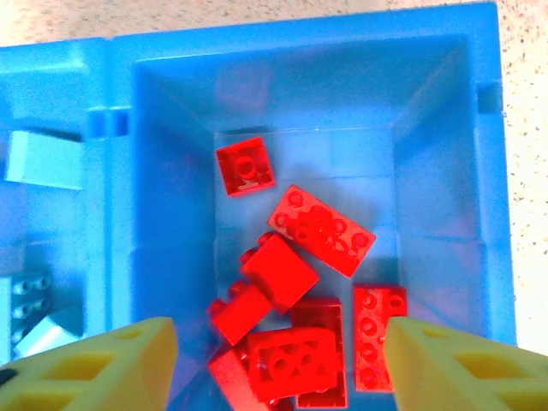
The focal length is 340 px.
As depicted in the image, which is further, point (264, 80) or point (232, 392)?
point (232, 392)

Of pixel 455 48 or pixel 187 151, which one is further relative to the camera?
pixel 187 151

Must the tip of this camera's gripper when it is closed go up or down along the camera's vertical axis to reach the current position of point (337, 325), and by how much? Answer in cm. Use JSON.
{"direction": "down", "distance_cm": 3.7}

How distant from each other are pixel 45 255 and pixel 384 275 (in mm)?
249

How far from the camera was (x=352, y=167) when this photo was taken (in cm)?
23.2

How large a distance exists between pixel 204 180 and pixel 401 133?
0.128 meters

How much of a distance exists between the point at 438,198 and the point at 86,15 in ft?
0.957

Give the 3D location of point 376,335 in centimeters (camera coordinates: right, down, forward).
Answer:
(6.2, 7.8, 20.5)

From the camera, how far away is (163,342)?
0.273 feet

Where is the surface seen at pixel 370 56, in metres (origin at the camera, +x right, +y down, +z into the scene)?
(0.039, -0.063, 0.137)

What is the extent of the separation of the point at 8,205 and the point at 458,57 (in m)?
0.294

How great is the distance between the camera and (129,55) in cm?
13.6

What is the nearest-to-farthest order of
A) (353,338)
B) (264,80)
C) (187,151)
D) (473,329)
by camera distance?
(473,329) → (264,80) → (187,151) → (353,338)

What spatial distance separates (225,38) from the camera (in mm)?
132

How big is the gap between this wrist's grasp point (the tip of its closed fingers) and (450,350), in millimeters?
43

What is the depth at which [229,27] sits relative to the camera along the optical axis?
0.133 m

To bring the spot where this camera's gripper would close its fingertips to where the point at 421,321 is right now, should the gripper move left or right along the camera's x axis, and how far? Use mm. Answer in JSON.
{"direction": "right", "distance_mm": 36}

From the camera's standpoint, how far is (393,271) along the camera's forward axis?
8.85 inches

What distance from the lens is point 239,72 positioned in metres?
0.148

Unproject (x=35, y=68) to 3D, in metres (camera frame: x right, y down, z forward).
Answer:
(-0.102, -0.060, 0.141)

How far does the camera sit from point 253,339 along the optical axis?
19.5 cm

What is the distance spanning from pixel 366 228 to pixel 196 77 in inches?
5.72

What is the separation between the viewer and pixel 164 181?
160 mm

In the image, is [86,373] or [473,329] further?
[473,329]

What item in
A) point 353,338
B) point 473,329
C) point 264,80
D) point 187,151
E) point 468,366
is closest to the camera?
point 468,366

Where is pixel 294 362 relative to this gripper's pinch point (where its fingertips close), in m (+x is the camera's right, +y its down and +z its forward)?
(0.009, 0.053, 0.098)

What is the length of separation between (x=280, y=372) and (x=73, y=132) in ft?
0.656
